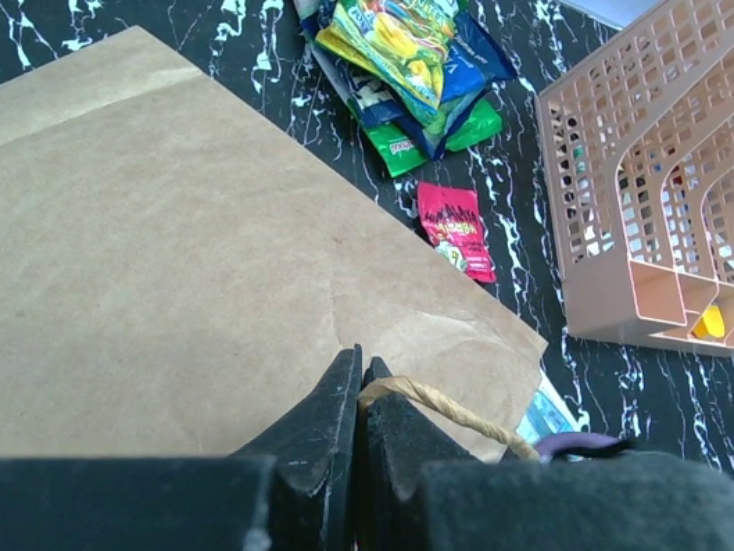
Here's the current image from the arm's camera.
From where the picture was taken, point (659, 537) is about 3cm away.
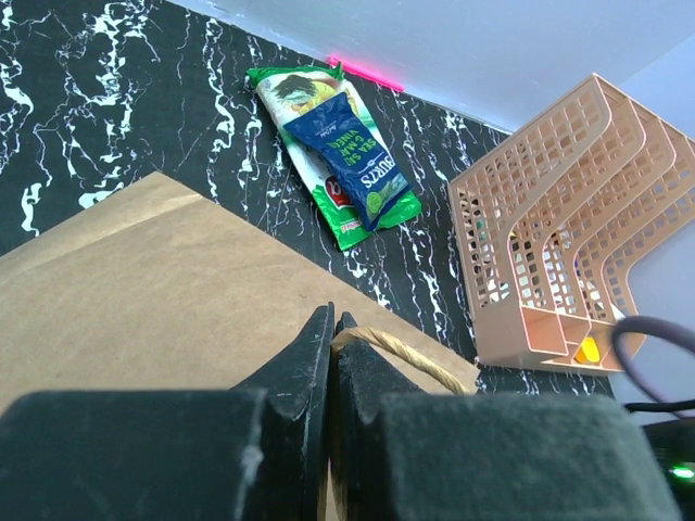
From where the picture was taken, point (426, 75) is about 80cm away.
